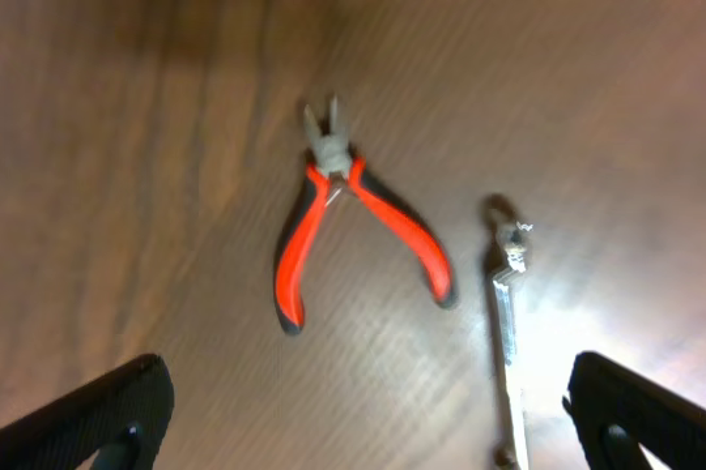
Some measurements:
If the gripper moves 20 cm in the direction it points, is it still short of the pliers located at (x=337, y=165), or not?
no
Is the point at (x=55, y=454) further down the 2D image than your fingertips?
yes
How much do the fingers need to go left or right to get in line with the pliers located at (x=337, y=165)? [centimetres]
left 1.1
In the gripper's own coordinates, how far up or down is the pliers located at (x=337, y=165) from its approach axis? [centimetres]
up 2.2
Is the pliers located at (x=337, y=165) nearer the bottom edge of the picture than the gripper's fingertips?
no
